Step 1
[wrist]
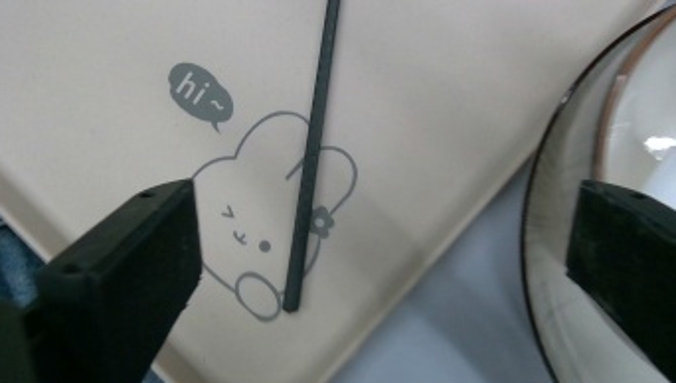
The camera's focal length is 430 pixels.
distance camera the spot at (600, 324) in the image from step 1 15.0 centimeters.
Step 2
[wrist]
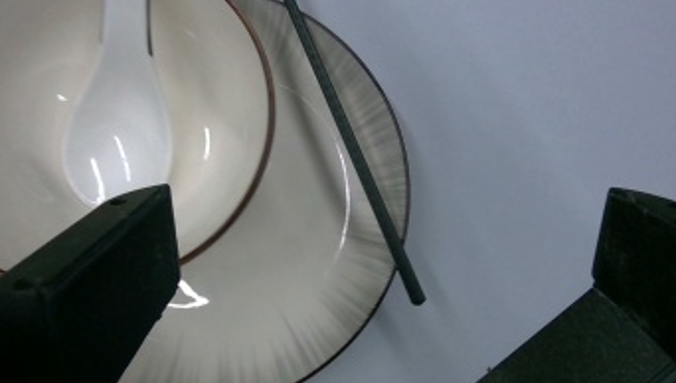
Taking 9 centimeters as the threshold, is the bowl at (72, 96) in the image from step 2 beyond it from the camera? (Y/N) Y.
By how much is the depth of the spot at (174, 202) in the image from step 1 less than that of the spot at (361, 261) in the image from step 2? 11.7 centimeters.
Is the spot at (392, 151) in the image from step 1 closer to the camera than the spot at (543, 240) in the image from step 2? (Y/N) Y.
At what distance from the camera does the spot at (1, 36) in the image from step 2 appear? 15.1 centimeters.
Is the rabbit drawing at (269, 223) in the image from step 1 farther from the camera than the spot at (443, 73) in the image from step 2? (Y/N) N.
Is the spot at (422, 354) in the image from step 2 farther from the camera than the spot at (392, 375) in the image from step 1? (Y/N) Y.
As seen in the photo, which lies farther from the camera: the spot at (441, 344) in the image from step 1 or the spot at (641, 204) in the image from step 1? The spot at (441, 344) in the image from step 1.
